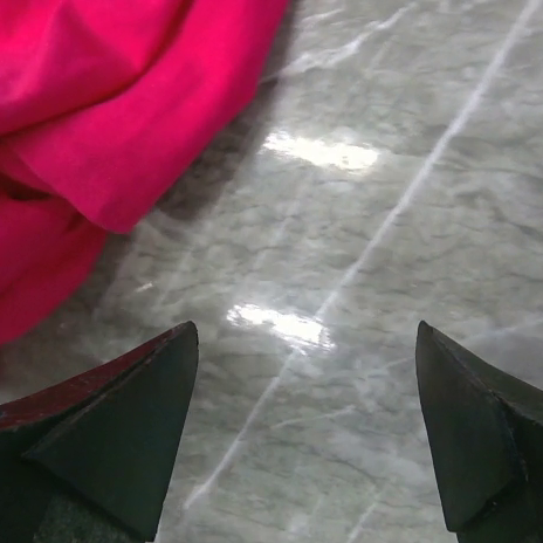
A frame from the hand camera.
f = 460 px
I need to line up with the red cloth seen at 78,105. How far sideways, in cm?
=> 9.6 cm left.
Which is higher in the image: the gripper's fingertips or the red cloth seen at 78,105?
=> The red cloth seen at 78,105.
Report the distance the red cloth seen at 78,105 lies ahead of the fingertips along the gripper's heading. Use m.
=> 0.095 m.
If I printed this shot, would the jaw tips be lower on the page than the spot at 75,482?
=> No.
